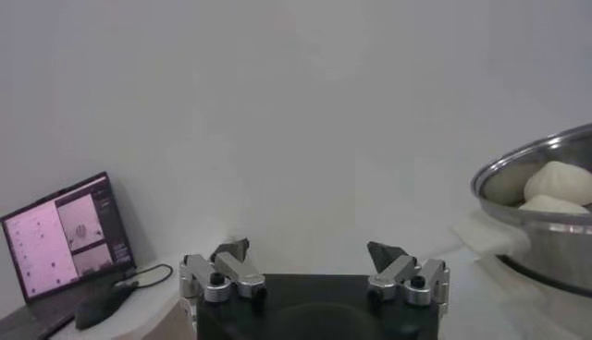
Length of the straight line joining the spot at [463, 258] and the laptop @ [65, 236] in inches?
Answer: Approximately 36.8 inches
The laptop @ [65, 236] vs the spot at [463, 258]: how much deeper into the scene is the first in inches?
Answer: Approximately 5.9 inches
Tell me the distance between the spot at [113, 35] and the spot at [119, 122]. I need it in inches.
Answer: Approximately 7.8 inches
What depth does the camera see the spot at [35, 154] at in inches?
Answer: Approximately 30.7 inches
